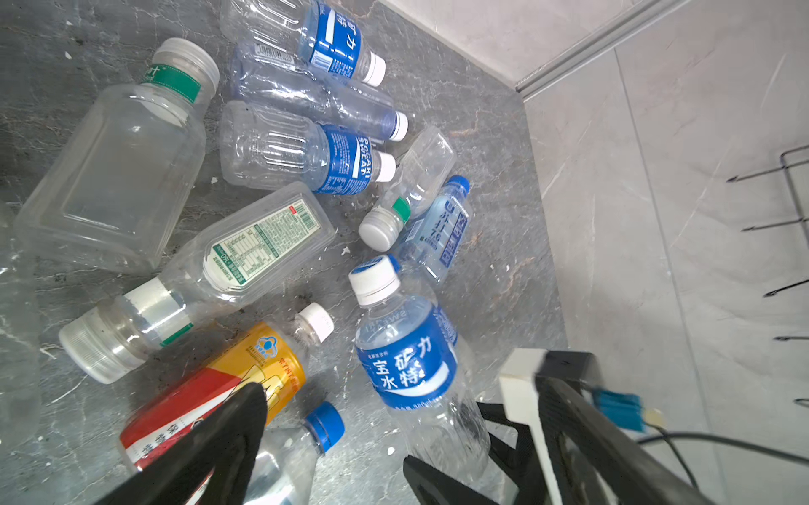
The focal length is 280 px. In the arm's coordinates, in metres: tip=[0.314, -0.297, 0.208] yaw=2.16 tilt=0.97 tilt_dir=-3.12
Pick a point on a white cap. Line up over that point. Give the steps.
White cap: pixel (375, 279)
Spot straight below the gripper: (280, 368)
Offset right in the image: about 0.040 m
Offset up in the image: about 0.055 m
Image right, in the arm's axes = (cos(yaw), sin(yaw)) = (cos(2.16), sin(2.16)) = (-0.556, 0.831)
Image up, in the arm's axes = (-sin(yaw), cos(yaw)) = (-0.831, -0.556)
Move = offset right * image right + offset up * image up = 0.040 * (-0.556, 0.831) + 0.055 * (-0.831, -0.556) = (-0.068, 0.003) m
Goal = tip + move = (0.314, -0.297) + (-0.068, 0.003) = (0.246, -0.294) m
Distance to move = sqrt((-0.068)^2 + 0.003^2) = 0.068 m
Lined up before the move (within 0.02 m)? 0.068 >= 0.02, so no
